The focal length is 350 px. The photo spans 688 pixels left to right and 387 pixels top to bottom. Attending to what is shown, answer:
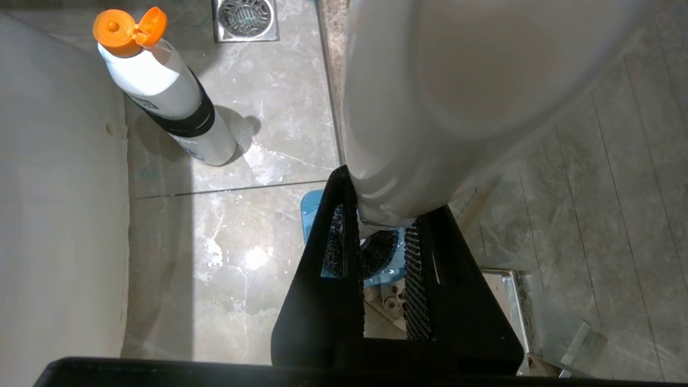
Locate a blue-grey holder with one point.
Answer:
(310, 206)

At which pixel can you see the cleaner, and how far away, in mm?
(167, 96), 306 mm

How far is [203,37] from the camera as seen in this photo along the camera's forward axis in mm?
549

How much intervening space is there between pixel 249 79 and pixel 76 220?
0.305 m

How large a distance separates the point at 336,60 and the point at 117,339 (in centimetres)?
47.5

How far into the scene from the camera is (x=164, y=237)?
487 millimetres

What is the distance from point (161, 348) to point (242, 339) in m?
0.107

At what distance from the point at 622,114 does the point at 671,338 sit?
372 mm

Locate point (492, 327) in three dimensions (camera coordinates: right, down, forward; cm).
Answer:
(3.2, 2.9, 7.4)

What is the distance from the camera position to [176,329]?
46.8cm

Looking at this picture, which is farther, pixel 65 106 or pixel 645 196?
pixel 645 196

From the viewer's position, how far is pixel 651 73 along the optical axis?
62.6 centimetres

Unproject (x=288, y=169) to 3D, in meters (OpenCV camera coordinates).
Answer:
(-0.084, -0.035, 0.518)

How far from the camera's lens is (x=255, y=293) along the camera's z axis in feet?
1.589

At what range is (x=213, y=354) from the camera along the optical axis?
46.8 centimetres

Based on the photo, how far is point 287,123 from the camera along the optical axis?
1.747ft

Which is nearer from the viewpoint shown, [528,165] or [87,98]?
[87,98]

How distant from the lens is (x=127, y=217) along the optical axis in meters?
0.480

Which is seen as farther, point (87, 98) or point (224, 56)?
point (224, 56)

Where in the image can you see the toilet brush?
(408, 107)
